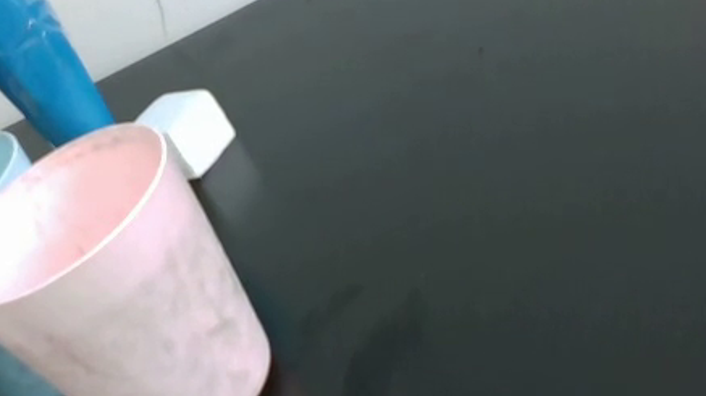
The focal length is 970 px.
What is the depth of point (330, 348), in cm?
26.5
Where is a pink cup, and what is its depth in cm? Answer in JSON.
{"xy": [96, 269], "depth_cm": 21.8}
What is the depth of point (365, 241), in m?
0.290
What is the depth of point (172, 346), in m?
0.240
